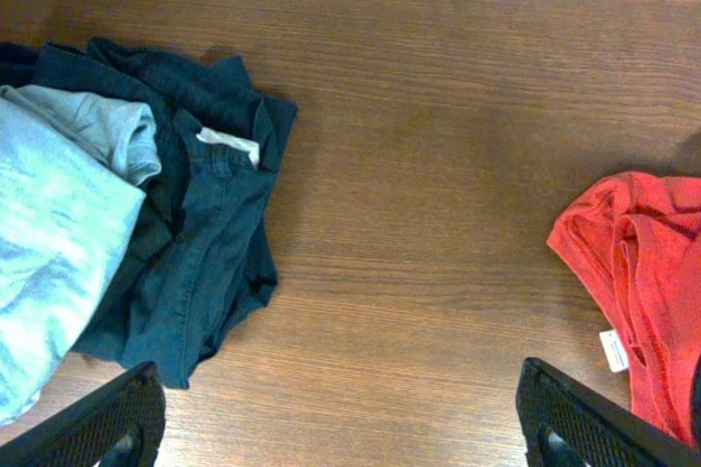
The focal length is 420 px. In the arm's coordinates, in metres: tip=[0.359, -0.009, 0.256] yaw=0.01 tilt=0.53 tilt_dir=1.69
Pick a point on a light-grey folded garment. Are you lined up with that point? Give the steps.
Light-grey folded garment: at (4, 245)
Going straight down, the gripper lands at: (363, 293)
Offset right in the image ≈ -0.235 m
Offset up in the image ≈ 0.035 m
Image right, in the arm's axes = (cos(yaw), sin(yaw)) = (cos(0.01), sin(0.01)) = (1.000, 0.010)
Image up, in the arm's axes = (-sin(yaw), cos(yaw)) = (-0.010, 1.000)
Move = offset right × image right + offset up × image up = -0.235 × (1.000, 0.010) + 0.035 × (-0.010, 1.000) = (-0.235, 0.033) m
Target = tip + move = (0.359, -0.009) + (-0.235, 0.033) = (0.124, 0.024) m
Distance to move = √((-0.235)² + 0.033²) = 0.237 m
Lined up (within 0.02 m)? 0.237 ≥ 0.02, so no
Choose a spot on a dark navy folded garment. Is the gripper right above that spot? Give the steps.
Dark navy folded garment: at (206, 219)
Going straight down, the gripper lands at: (363, 293)
Offset right in the image ≈ -0.111 m
Offset up in the image ≈ 0.056 m
Image right, in the arm's axes = (cos(yaw), sin(yaw)) = (cos(0.01), sin(0.01)) = (1.000, 0.010)
Image up, in the arm's axes = (-sin(yaw), cos(yaw)) = (-0.010, 1.000)
Move = offset right × image right + offset up × image up = -0.111 × (1.000, 0.010) + 0.056 × (-0.010, 1.000) = (-0.112, 0.055) m
Target = tip + move = (0.359, -0.009) + (-0.112, 0.055) = (0.247, 0.046) m
Distance to move = √((-0.112)² + 0.055²) = 0.125 m
Lined up (within 0.02 m)? 0.125 ≥ 0.02, so no
